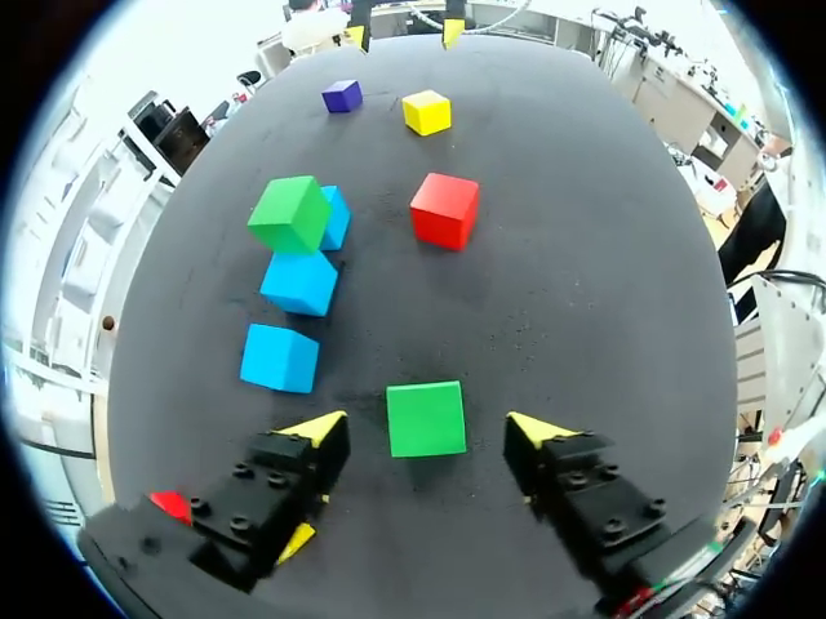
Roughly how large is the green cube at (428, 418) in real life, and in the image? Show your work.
True span ≈ 3.0 cm
Edge pixels: (389, 422), (463, 416)
Apparent span = √((463 − 389)² + (422 − 416)²) = 74 px
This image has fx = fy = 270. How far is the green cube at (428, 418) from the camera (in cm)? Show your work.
Distance from the camera = focal length × true span / apparent span = 270 × 3.0 / 74 = 10.9 cm
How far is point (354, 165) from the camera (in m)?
0.193
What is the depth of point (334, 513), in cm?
11.5
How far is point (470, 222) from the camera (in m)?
0.151
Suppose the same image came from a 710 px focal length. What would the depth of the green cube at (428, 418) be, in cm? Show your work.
Distance from the camera = focal length × true span / apparent span = 710 × 3.0 / 74 = 28.8 cm
